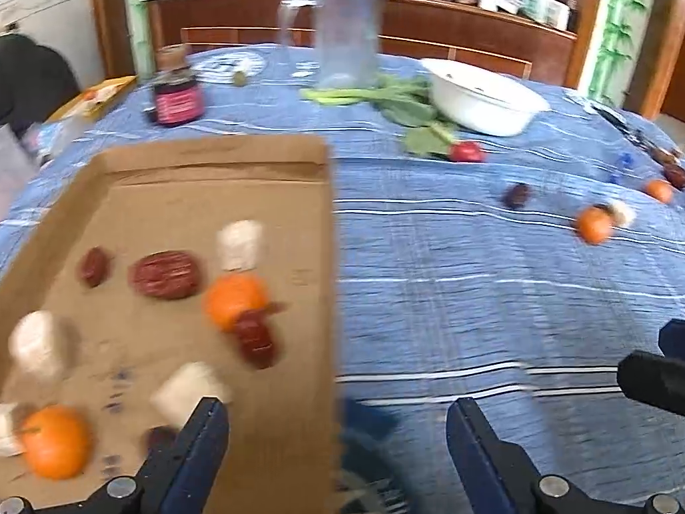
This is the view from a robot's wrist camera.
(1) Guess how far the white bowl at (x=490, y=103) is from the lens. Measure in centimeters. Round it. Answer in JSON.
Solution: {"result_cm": 36}
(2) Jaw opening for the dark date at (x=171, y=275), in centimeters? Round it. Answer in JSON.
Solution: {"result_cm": 3}
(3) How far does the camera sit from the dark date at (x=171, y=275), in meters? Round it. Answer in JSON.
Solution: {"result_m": 0.22}
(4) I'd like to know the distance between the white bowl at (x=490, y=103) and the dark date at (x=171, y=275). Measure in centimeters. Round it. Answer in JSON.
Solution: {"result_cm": 34}
